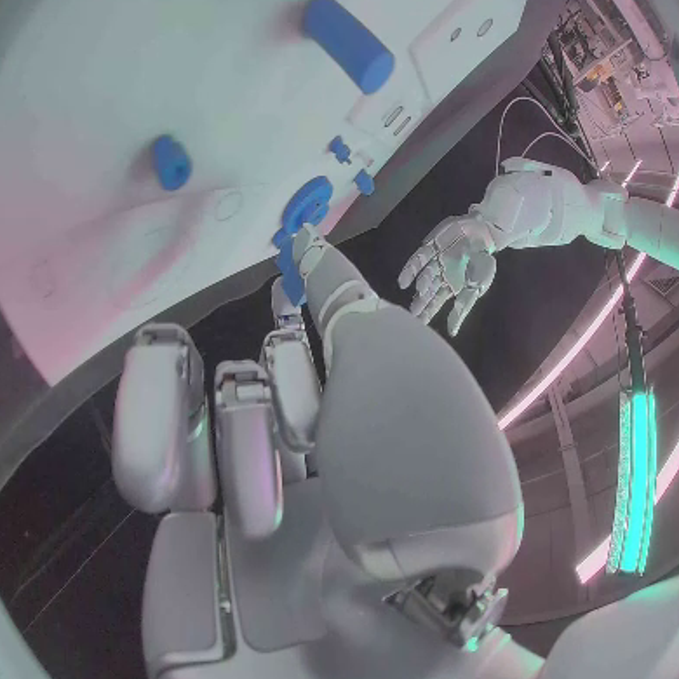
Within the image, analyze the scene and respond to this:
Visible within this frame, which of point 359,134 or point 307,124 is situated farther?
point 359,134

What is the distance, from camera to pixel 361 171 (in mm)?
266

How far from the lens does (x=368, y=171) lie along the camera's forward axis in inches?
11.18

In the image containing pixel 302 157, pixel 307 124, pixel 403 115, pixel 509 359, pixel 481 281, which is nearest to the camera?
pixel 307 124

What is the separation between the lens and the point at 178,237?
12.3cm

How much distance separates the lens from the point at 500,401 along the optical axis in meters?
1.07

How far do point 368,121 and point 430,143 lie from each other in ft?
1.01

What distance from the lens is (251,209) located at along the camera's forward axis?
0.17 m

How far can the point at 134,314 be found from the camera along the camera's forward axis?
13.3cm

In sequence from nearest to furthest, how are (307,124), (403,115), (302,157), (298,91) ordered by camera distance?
1. (298,91)
2. (307,124)
3. (302,157)
4. (403,115)

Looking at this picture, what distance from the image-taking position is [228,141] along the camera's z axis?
0.09m

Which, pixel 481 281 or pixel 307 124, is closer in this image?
pixel 307 124

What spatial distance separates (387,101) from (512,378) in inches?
50.70

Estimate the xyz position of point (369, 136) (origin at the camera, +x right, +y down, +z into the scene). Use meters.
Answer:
(0.030, -0.166, 0.204)

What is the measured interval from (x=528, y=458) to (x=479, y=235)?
9.396 feet

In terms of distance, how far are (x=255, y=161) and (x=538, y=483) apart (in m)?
3.12

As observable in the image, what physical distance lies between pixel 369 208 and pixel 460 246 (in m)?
0.27

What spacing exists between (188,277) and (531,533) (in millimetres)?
3206

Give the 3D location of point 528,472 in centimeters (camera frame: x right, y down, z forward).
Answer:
(208.3, 119.7, 193.0)

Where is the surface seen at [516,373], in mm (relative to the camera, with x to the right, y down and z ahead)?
(935, 148, 1027)

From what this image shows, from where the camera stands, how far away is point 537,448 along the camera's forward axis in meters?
1.97

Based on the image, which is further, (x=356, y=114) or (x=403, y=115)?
(x=403, y=115)

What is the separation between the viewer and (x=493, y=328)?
0.98 meters
